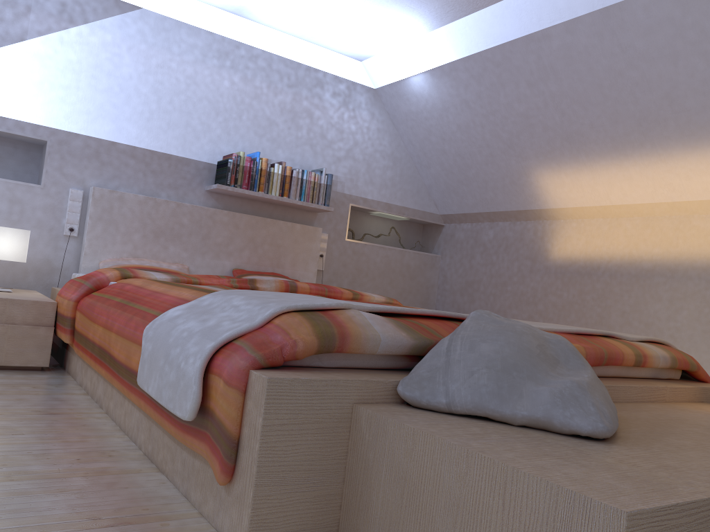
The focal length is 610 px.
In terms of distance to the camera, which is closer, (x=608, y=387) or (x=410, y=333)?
(x=410, y=333)

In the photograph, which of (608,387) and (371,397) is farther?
(608,387)

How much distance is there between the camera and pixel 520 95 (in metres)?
4.03

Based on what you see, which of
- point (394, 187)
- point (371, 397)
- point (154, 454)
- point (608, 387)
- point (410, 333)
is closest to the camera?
point (371, 397)

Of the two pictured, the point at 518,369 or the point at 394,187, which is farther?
the point at 394,187

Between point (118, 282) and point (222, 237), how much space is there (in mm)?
1468

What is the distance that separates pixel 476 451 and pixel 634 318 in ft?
10.7

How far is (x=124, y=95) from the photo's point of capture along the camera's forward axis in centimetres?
394

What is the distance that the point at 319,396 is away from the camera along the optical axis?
1.28m

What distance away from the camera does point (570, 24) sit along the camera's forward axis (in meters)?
3.47

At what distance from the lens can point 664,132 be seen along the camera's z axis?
3.47m

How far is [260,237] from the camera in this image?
4.38 m

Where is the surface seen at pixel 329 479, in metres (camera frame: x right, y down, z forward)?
(-0.05, 0.45, 1.30)

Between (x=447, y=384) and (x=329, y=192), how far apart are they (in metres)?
3.34

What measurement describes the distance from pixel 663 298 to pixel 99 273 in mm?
3212

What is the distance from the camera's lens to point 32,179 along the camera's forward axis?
155 inches

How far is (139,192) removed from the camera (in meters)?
4.01

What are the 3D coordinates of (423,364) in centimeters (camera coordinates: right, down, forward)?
(16, 23, 144)

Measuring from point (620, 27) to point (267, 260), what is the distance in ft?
8.69

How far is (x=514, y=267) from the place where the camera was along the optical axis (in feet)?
15.6

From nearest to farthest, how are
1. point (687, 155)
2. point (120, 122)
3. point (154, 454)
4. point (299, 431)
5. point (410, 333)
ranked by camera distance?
point (299, 431) → point (410, 333) → point (154, 454) → point (687, 155) → point (120, 122)

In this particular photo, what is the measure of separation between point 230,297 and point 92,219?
244cm

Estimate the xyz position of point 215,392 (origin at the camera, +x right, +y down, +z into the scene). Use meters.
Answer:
(-0.30, 0.27, 1.32)
